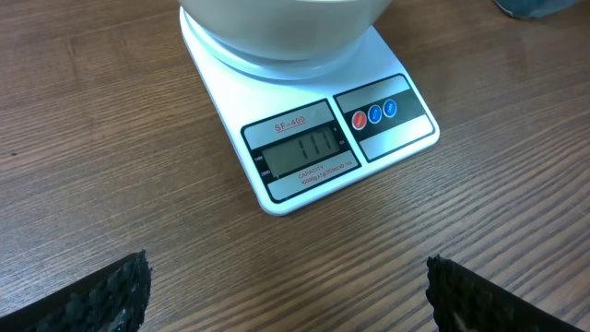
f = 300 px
Measured sideways from the fingers, the position of the display seen at [312, 146] is 12 mm right.
The TCP must translate sideways to align with the scale seen at [326, 116], by 23 mm right.
Counting only the direction the gripper points, the display seen at [312, 146] is ahead of the jaw tips by 119 mm.
